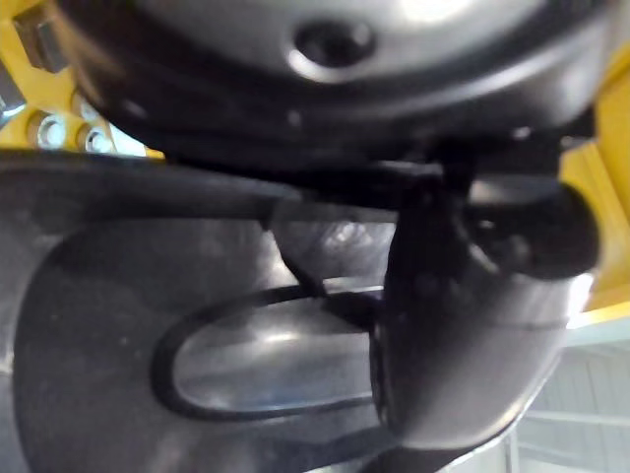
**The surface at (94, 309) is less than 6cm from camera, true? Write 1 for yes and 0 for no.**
0

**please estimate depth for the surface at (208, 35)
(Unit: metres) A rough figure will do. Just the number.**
0.04

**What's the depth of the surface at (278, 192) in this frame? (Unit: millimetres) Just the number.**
66

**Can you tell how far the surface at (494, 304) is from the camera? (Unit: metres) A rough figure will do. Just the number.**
0.07

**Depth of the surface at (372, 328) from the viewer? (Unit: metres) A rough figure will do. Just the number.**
0.09

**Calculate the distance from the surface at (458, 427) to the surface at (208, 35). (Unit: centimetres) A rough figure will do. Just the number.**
11

